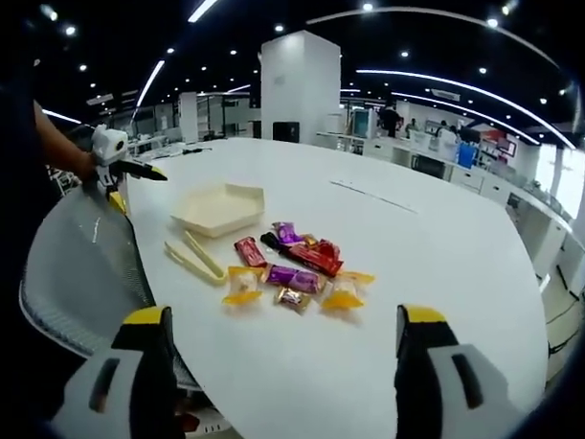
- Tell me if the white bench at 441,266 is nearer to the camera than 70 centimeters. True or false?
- true
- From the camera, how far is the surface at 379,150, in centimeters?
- roughly 221.6 centimeters
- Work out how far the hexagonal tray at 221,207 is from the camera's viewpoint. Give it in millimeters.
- roughly 453 millimeters
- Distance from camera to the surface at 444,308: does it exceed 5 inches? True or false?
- true
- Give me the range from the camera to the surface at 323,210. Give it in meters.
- roughly 0.468 meters
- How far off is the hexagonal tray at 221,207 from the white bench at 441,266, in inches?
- roughly 19.0 inches
